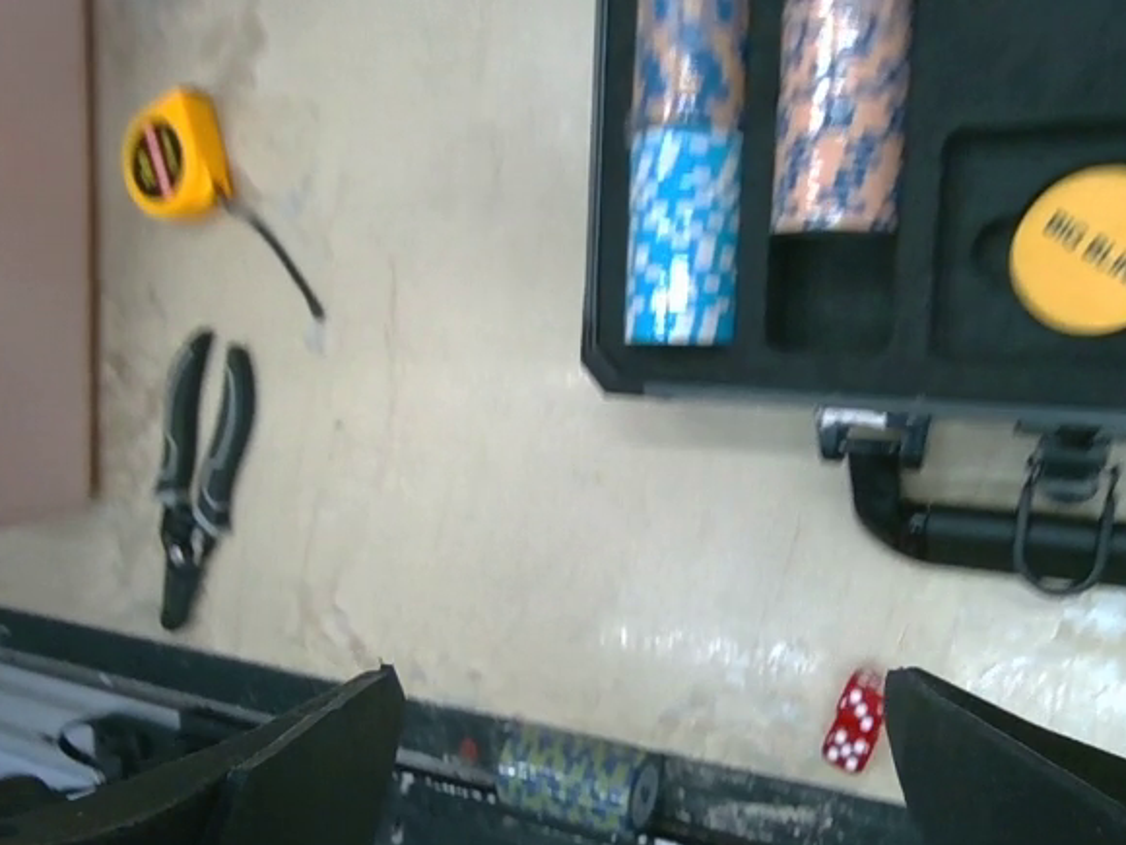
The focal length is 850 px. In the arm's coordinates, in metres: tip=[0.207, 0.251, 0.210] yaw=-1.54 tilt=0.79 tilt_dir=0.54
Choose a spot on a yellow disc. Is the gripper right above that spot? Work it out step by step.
Yellow disc: at (1105, 232)
Going straight down, the gripper lands at: (874, 539)
Offset right in the image ≈ 0.075 m
Offset up in the image ≈ 0.103 m
Image right, in the arm's axes = (cos(yaw), sin(yaw)) = (cos(-1.54), sin(-1.54)) = (0.031, -1.000)
Image up, in the arm's axes = (-sin(yaw), cos(yaw)) = (1.000, 0.031)
Move = offset right × image right + offset up × image up = 0.075 × (0.031, -1.000) + 0.103 × (1.000, 0.031) = (0.105, -0.072) m
Target = tip + move = (0.207, 0.251) + (0.105, -0.072) = (0.312, 0.179) m
Length of the move = √(0.105² + (-0.072)²) = 0.127 m
Lined up (within 0.02 m)? 0.127 ≥ 0.02, so no
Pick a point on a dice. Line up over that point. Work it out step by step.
Dice: at (861, 709)
Going straight down, the gripper lands at: (874, 539)
Offset right in the image ≈ -0.001 m
Offset up in the image ≈ -0.063 m
Image right, in the arm's axes = (cos(yaw), sin(yaw)) = (cos(-1.54), sin(-1.54)) = (0.031, -1.000)
Image up, in the arm's axes = (-sin(yaw), cos(yaw)) = (1.000, 0.031)
Move = offset right × image right + offset up × image up = -0.001 × (0.031, -1.000) + (-0.063) × (1.000, 0.031) = (-0.063, -0.001) m
Target = tip + move = (0.207, 0.251) + (-0.063, -0.001) = (0.144, 0.250) m
Length of the move = √((-0.063)² + (-0.001)²) = 0.063 m
Lined up to begin with (within 0.02 m)? 0.063 ≥ 0.02, so no
